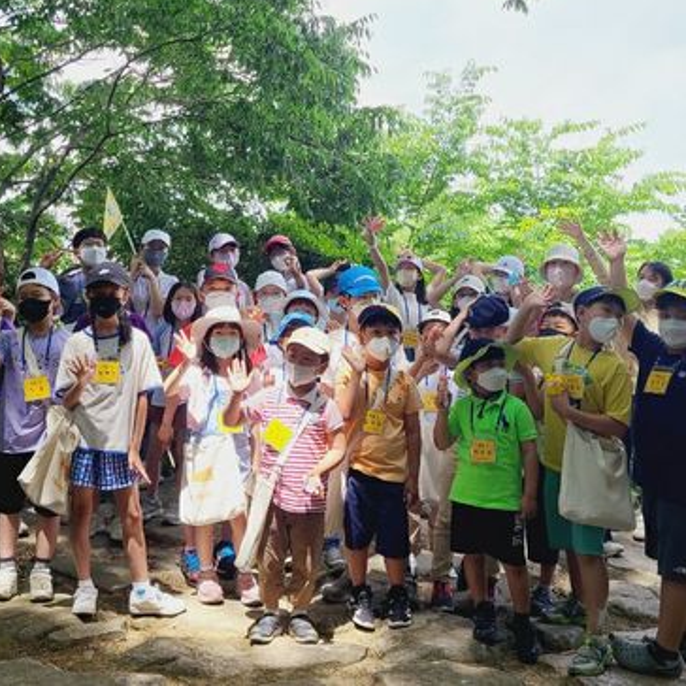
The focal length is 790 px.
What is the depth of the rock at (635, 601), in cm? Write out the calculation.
Edge pixels: (608, 596), (657, 607)
Physical span ≈ 30.3 cm
Span in the image = √((657 - 608)² + (607 - 596)²) = 50 px
Depth = focal length × physical span / span in the image = 790 × 30.3 / 50 = 478.7 cm
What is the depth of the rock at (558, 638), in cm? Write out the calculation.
Edge pixels: (534, 624), (582, 632)
Physical span ≈ 25.2 cm
Span in the image = √((582 - 534)² + (632 - 624)²) = 49 px
Depth = focal length × physical span / span in the image = 790 × 25.2 / 49 = 406.3 cm
